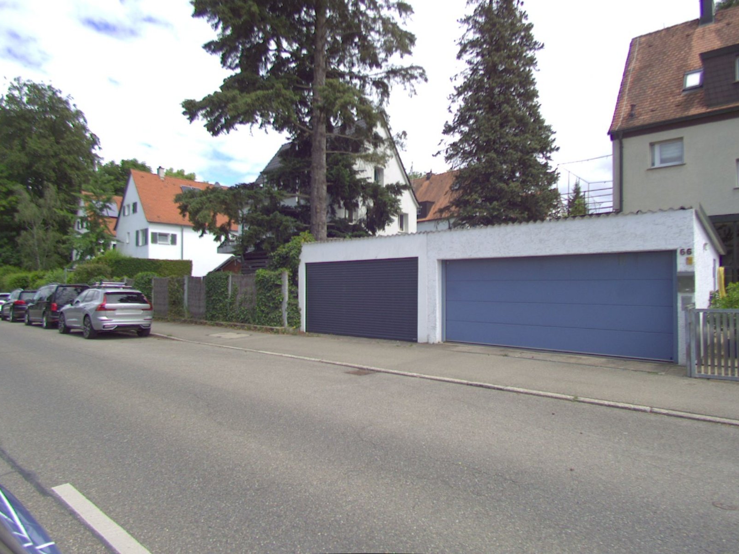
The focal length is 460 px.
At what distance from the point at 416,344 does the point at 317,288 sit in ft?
14.1

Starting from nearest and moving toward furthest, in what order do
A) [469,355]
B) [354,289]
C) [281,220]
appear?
[469,355] < [354,289] < [281,220]

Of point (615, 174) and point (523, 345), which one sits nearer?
point (523, 345)

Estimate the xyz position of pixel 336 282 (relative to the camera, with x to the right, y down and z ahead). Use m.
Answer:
(-1.05, 0.19, 14.86)

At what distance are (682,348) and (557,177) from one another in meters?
14.4

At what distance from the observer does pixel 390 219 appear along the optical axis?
21.4m

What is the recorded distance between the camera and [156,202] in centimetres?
4108

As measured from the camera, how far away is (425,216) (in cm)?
4082

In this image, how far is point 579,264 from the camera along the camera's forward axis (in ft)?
33.6

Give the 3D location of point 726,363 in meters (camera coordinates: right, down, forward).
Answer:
(6.88, 1.62, 8.82)

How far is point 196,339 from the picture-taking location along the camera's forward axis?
51.8 ft

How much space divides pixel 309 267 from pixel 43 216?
47.6m

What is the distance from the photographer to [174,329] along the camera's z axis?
760 inches

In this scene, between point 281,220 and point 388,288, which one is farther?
point 281,220

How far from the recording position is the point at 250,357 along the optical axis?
11.9m

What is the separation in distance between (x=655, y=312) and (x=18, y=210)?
6145 cm

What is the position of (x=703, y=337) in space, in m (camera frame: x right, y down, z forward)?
(5.57, 0.98, 7.63)

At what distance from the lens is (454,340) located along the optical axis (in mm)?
12276

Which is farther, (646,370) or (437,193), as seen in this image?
(437,193)

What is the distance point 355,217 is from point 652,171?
51.3 feet

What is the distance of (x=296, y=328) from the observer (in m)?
15.8

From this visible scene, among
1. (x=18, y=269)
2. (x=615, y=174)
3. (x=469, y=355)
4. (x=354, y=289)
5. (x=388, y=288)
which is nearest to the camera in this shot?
(x=469, y=355)

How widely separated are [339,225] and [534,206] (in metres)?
8.79
